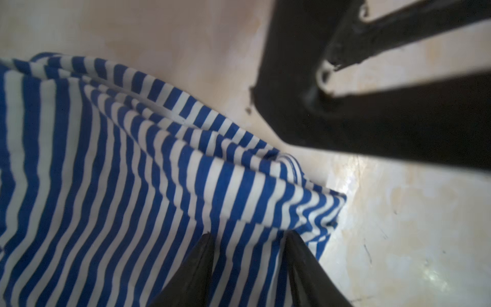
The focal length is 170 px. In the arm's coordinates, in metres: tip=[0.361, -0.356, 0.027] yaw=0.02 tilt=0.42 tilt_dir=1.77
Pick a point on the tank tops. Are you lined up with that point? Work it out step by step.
Tank tops: pixel (106, 186)
Where the gripper would land: (246, 247)
Gap right in the image ≈ -0.084 m
Gap up in the image ≈ 0.030 m
Image right, in the arm's axes = (cos(yaw), sin(yaw)) = (cos(0.02), sin(0.02)) = (1.000, 0.020)
Image up, in the arm's axes = (-sin(yaw), cos(yaw)) = (-0.020, 1.000)
Move = gap right * image right + gap up * image up = -0.084 * (1.000, 0.020) + 0.030 * (-0.020, 1.000) = (-0.085, 0.028) m
New position = tip + move = (0.361, -0.356) + (-0.085, 0.028) = (0.276, -0.328) m
Length of the move = sqrt((-0.085)^2 + 0.028^2) = 0.089 m
Lined up (within 0.02 m)? 0.089 >= 0.02, so no
